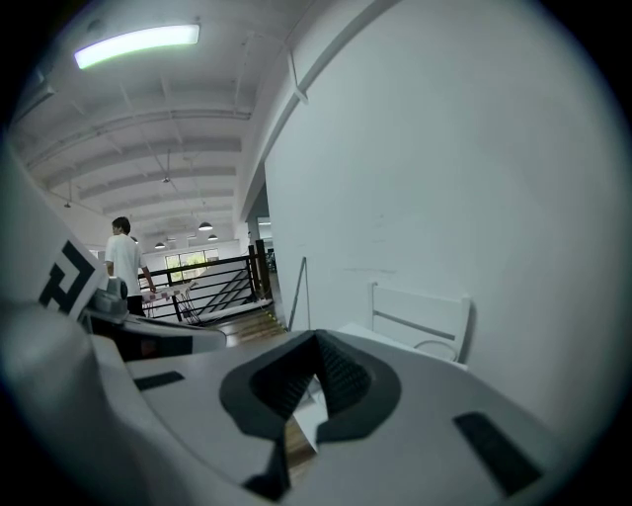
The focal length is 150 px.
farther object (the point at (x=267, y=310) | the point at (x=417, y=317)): the point at (x=267, y=310)
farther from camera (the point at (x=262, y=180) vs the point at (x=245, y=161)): the point at (x=245, y=161)
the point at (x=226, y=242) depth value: 5.3 m
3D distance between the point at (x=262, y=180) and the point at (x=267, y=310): 2.1 m
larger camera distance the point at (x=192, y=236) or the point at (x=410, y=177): the point at (x=192, y=236)
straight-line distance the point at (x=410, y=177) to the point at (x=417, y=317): 0.4 m
